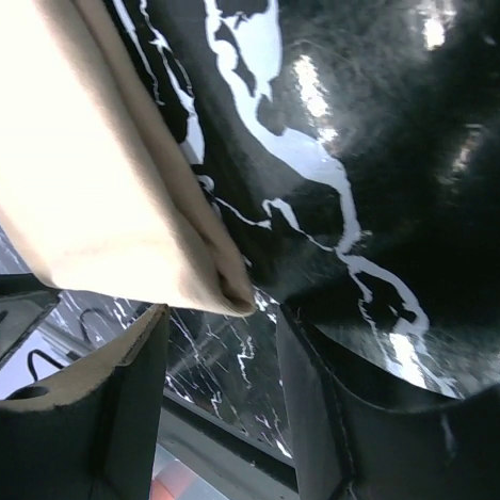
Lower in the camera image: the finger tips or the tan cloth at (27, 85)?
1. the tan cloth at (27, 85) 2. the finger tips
2. the finger tips
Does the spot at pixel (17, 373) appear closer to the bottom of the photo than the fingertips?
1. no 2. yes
2. yes
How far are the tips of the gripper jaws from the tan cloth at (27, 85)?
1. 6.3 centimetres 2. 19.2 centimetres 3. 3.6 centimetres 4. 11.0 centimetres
4. 11.0 centimetres
